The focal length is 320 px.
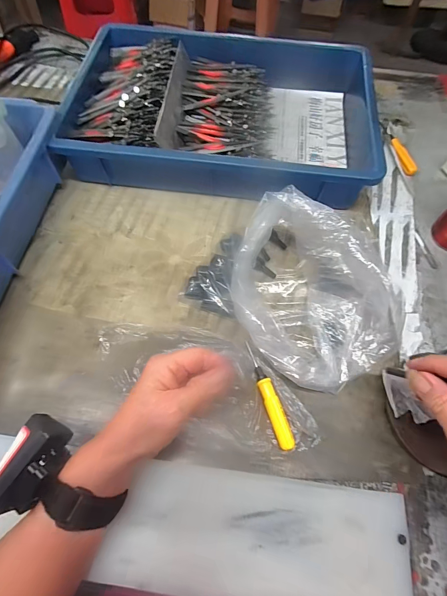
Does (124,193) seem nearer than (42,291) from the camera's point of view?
No

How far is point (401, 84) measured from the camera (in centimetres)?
58.4

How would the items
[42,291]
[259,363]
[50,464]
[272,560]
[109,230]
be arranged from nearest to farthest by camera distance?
1. [50,464]
2. [272,560]
3. [259,363]
4. [42,291]
5. [109,230]

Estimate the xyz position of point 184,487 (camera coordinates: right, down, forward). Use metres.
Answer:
(-0.035, 0.170, 0.285)

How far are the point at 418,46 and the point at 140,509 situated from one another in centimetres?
278.1

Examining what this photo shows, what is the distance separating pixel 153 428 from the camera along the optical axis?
0.236 m

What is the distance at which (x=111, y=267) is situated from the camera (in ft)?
1.325

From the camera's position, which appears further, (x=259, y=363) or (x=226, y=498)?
(x=259, y=363)

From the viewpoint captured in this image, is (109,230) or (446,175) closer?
(109,230)

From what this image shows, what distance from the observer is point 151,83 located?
44.9 cm

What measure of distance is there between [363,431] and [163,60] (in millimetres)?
569

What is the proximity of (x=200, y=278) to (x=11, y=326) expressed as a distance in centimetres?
22.5

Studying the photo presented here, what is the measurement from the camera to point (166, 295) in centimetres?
38.8

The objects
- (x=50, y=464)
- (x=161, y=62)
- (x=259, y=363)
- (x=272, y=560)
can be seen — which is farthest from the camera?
(x=161, y=62)

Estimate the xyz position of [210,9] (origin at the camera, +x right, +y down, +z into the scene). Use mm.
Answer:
(-63, -1362, 1497)

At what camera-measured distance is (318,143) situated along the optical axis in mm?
510

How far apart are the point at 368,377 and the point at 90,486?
285mm

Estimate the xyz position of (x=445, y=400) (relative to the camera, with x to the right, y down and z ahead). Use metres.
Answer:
(0.163, 0.075, 0.233)

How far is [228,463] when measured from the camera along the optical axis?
297mm

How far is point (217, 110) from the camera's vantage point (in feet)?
1.499

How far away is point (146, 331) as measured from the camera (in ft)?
1.105

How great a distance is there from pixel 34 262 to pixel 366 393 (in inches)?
16.68

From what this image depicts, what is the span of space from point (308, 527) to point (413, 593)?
0.094 m
